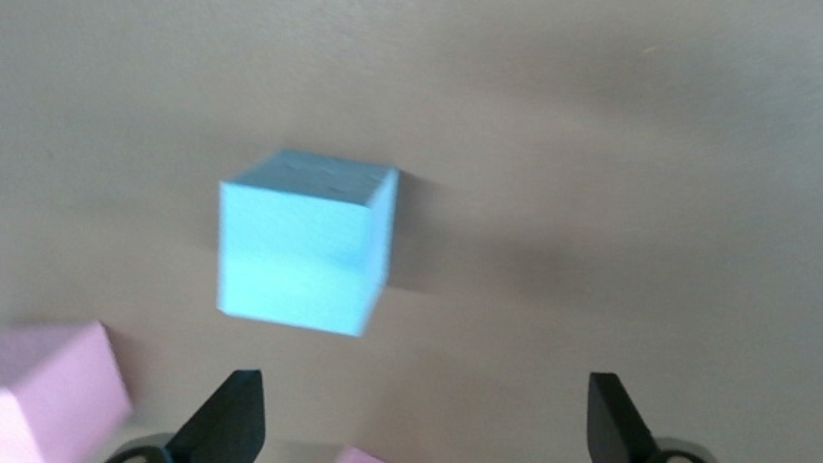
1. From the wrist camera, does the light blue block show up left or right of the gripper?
left
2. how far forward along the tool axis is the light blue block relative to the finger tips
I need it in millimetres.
61 millimetres forward.
